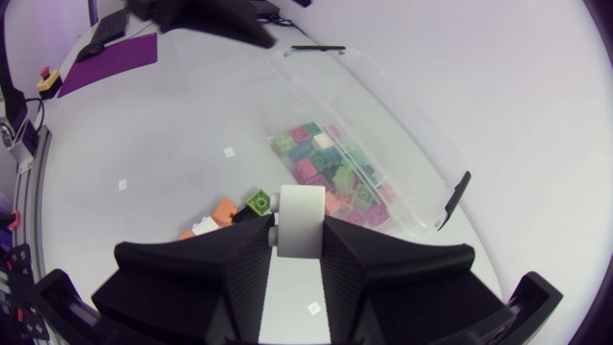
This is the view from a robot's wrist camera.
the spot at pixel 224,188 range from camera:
32.2 cm
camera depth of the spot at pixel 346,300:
5.1 cm
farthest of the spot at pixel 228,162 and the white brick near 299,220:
the spot at pixel 228,162
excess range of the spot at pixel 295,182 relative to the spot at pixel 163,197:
8.1 cm
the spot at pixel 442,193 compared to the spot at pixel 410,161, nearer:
the spot at pixel 442,193
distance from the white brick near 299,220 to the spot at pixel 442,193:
24.6 cm
